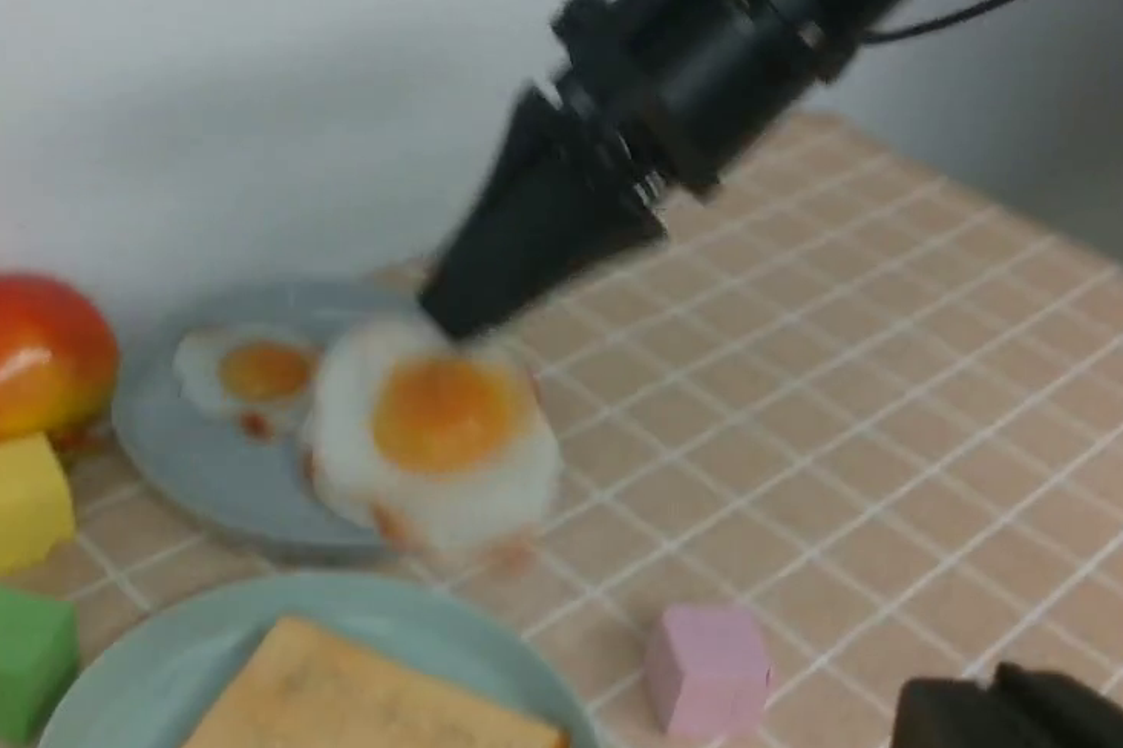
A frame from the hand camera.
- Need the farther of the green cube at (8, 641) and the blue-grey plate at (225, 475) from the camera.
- the blue-grey plate
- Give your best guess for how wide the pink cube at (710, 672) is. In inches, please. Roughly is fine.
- 2 in
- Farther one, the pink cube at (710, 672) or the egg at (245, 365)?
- the egg
